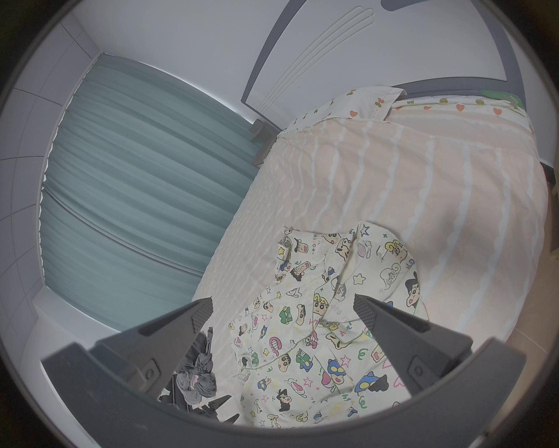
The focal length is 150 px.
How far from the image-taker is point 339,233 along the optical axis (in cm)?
34.8

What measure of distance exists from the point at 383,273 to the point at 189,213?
162.8 cm

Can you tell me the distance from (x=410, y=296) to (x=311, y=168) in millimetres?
410

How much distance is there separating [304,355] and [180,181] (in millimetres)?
1605

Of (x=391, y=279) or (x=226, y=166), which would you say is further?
(x=226, y=166)

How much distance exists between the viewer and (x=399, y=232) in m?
0.229

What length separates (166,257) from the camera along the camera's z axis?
55.41 inches

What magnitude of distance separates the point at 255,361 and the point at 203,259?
1472 mm

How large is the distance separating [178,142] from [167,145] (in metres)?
0.113

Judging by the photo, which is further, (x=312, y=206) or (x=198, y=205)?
(x=198, y=205)

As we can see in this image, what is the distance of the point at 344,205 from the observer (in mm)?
353

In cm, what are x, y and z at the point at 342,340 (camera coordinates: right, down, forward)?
(11.3, 20.7, 21.6)

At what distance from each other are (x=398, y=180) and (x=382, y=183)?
0.113 ft

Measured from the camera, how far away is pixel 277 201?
677mm

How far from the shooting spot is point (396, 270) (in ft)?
0.648

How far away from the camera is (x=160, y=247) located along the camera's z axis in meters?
1.358

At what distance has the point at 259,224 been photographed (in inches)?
29.73

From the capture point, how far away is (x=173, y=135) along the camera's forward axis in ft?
3.716

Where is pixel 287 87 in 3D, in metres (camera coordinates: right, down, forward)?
(0.046, -0.740, 0.639)

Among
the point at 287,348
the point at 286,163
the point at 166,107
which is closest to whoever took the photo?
the point at 287,348

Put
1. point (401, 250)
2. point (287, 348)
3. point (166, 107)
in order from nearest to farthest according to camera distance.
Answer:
point (401, 250) → point (287, 348) → point (166, 107)

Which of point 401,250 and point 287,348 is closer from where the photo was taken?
point 401,250

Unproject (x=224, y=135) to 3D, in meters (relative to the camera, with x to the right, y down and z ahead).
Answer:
(-0.553, -0.897, 1.347)
